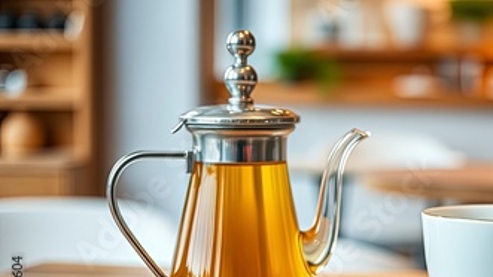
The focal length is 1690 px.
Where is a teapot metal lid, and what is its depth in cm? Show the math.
Pixel: (239, 96)
Endpoints: (234, 127), (250, 33)
Size in the image = √((250 − 234)² + (127 − 33)²) = 95 px
Physical size ≈ 5.6 cm
Distance = focal length × physical size ÷ size in the image = 1690 × 5.6 ÷ 95 = 99.6 cm
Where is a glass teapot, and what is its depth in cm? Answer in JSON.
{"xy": [243, 227], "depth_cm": 99.4}
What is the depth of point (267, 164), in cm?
100.4
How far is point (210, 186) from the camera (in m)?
1.001
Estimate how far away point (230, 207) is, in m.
0.995
